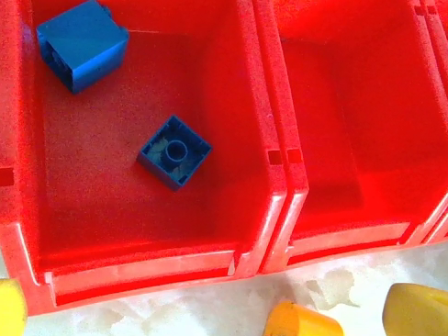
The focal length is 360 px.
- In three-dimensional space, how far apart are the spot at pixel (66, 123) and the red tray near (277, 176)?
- 13.1cm
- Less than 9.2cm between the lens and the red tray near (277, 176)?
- No
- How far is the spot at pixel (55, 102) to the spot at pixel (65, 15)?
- 5.1cm
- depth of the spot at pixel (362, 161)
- 27.7cm
